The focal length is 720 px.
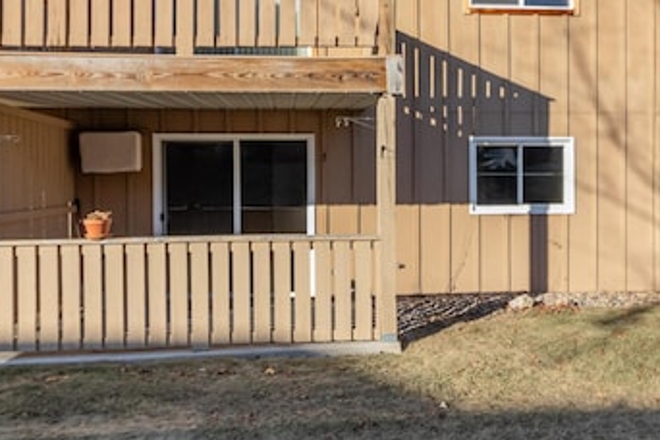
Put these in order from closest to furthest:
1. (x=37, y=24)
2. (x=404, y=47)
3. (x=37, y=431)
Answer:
(x=37, y=431)
(x=37, y=24)
(x=404, y=47)

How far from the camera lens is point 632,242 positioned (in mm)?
9071

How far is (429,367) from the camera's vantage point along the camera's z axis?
6.11 m

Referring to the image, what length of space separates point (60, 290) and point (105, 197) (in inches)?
101

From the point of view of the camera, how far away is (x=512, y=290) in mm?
8939

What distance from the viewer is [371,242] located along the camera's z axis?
6.52 meters

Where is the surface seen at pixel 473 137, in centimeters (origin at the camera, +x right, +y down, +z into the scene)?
(178, -102, 878)

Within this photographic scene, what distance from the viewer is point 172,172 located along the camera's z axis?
344 inches

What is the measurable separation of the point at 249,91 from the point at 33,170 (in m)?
2.76

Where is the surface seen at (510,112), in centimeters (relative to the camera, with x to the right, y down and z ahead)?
(225, -133, 880)

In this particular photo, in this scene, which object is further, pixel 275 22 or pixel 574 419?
pixel 275 22

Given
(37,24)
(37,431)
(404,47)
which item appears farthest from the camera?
(404,47)

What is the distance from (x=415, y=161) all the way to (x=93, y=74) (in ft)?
13.3

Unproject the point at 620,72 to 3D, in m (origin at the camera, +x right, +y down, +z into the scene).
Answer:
(3.69, -1.87, 8.89)

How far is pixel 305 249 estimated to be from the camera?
652 centimetres

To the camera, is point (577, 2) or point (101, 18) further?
point (577, 2)

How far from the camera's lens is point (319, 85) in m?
6.29

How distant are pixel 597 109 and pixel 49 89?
640 centimetres

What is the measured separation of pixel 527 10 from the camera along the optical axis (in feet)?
28.5

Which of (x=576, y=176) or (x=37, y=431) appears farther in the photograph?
(x=576, y=176)

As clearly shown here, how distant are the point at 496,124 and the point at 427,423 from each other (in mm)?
4911

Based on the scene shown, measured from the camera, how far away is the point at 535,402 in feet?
17.1

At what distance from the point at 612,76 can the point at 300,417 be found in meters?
6.29
